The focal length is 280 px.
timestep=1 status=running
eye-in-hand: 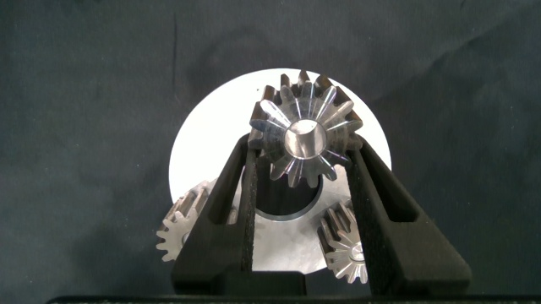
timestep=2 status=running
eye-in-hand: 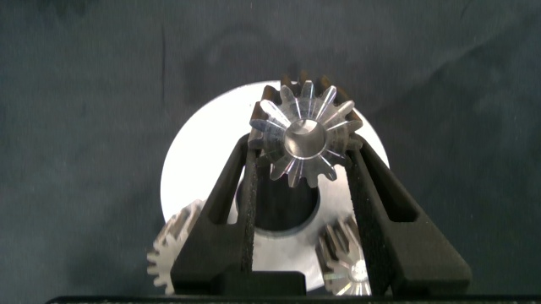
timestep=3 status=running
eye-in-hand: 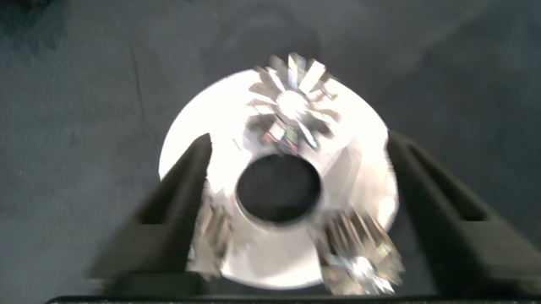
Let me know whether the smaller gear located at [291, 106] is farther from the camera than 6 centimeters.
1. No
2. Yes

2. Yes

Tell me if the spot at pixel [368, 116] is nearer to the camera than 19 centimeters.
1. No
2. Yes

2. Yes

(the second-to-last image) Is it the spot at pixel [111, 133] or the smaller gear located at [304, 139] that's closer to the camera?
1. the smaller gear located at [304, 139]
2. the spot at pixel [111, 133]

1. the smaller gear located at [304, 139]

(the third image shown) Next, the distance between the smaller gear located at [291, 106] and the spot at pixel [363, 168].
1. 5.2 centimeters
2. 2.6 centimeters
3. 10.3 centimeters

1. 5.2 centimeters

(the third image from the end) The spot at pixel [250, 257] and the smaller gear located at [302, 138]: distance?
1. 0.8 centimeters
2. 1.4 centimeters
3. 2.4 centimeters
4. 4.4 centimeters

4. 4.4 centimeters

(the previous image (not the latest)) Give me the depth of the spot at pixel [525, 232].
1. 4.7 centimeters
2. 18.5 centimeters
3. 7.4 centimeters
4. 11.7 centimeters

2. 18.5 centimeters

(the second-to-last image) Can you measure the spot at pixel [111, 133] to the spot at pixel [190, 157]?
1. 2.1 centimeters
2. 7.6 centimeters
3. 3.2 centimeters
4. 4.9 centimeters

4. 4.9 centimeters

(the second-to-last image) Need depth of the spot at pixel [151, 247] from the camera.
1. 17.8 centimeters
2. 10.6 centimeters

1. 17.8 centimeters

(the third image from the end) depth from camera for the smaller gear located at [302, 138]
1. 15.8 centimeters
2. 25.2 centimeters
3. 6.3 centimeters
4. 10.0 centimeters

4. 10.0 centimeters

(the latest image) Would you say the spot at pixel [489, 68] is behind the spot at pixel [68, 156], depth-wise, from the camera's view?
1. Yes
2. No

2. No

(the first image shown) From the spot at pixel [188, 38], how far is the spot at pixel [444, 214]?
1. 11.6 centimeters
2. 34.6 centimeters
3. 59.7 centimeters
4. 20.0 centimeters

4. 20.0 centimeters

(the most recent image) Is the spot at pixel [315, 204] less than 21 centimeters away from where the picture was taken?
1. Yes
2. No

1. Yes

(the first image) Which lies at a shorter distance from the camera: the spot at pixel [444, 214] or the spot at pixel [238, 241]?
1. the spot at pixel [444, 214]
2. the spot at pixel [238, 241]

2. the spot at pixel [238, 241]

